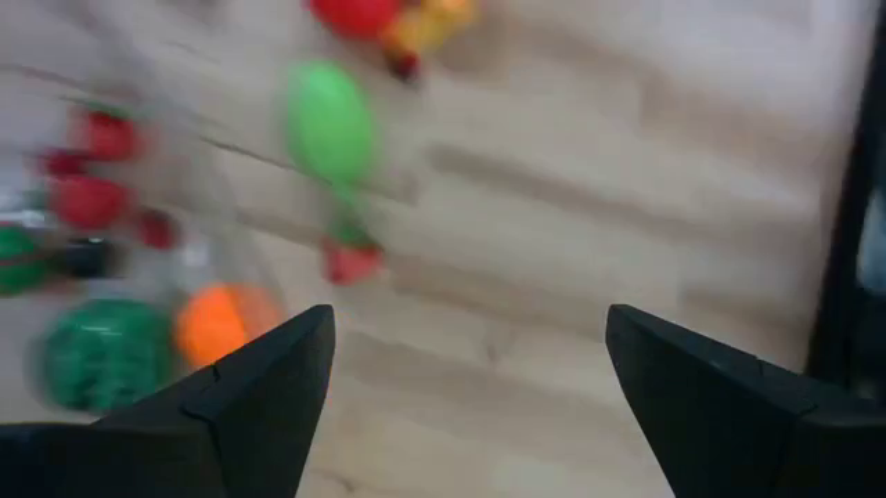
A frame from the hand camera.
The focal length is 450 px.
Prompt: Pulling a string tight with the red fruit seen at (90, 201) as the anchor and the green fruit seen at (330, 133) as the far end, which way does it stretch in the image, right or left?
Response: right

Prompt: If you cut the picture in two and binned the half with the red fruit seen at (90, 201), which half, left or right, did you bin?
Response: left

